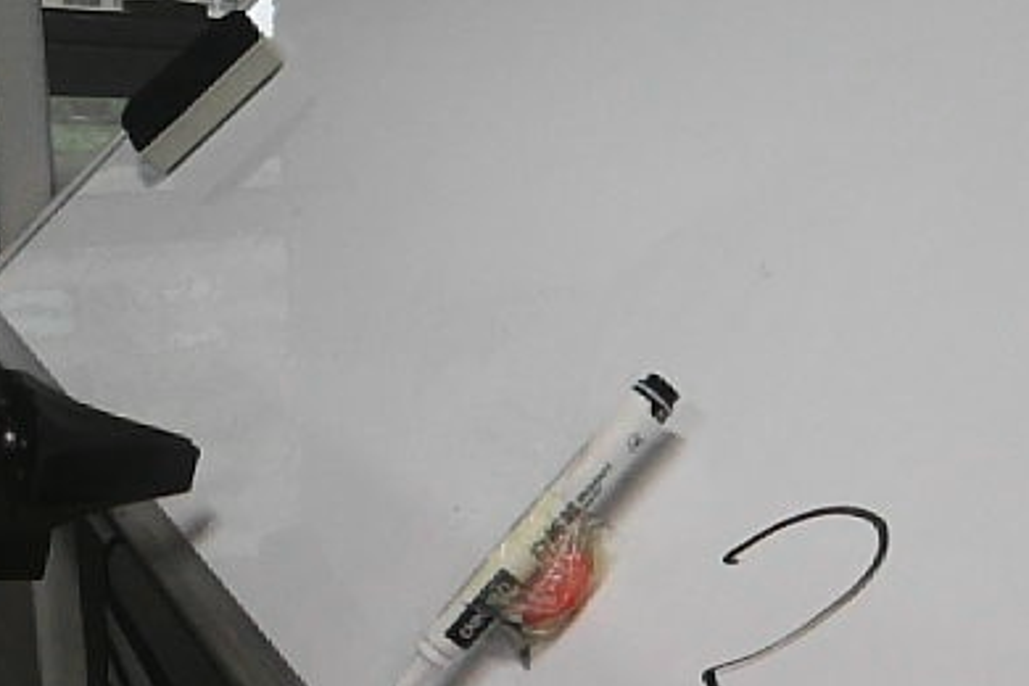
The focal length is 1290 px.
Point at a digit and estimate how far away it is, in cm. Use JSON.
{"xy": [882, 539], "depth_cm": 36.1}
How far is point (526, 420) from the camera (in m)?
0.480
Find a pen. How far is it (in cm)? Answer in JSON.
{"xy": [534, 552], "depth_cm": 40.5}
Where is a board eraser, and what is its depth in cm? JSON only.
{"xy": [201, 83], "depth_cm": 80.8}
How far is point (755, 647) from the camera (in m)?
0.364
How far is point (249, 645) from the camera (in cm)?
49.0
